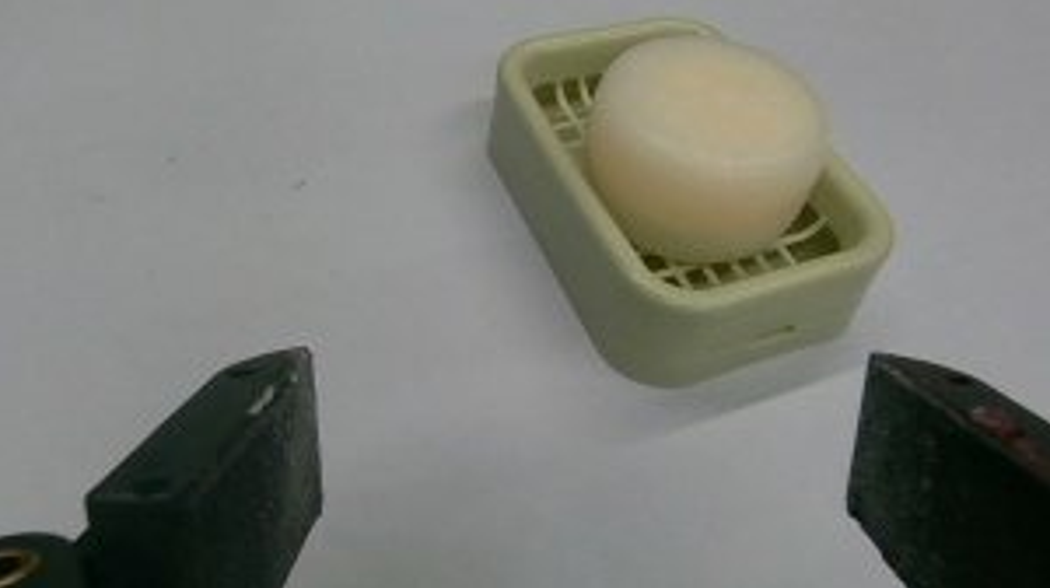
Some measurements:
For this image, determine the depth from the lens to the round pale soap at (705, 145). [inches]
7.7 inches.

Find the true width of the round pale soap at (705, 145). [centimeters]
6.2 centimeters.

